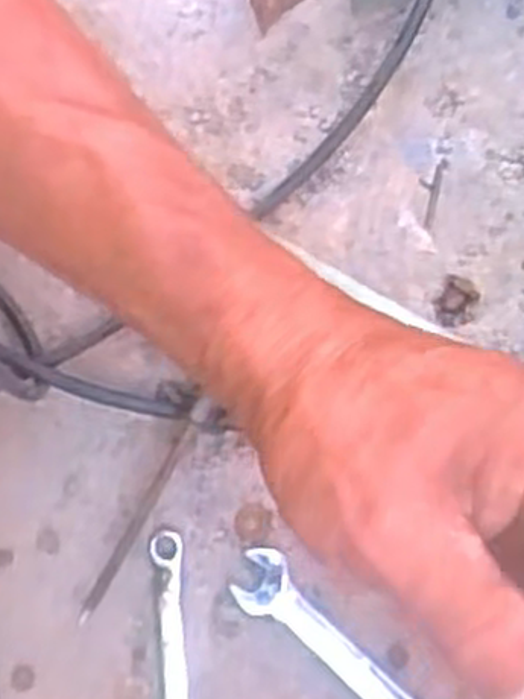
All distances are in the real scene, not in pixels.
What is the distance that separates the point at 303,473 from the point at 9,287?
0.787ft

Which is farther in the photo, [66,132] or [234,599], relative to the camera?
[234,599]

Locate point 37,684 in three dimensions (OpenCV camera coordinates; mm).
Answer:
(-89, 130, 469)

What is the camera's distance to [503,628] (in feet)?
0.926

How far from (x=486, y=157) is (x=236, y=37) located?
0.129 m

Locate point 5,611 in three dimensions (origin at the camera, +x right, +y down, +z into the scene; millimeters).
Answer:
(-104, 104, 476)

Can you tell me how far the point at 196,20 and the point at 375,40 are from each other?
3.36 inches

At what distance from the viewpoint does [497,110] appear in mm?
505

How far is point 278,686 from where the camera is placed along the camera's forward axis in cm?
46.8

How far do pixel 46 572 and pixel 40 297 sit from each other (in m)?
0.113

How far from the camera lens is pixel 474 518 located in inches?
11.40

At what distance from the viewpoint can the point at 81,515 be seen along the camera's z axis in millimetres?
482

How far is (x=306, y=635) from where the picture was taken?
18.48 inches

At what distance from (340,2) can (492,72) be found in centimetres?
7.8

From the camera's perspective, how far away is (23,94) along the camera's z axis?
1.011ft

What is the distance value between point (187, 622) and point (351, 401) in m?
0.211

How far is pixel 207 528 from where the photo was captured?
1.570 feet

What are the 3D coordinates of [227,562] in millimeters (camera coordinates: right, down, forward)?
(-14, 85, 475)

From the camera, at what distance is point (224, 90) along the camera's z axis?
20.28 inches

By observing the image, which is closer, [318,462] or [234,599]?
[318,462]
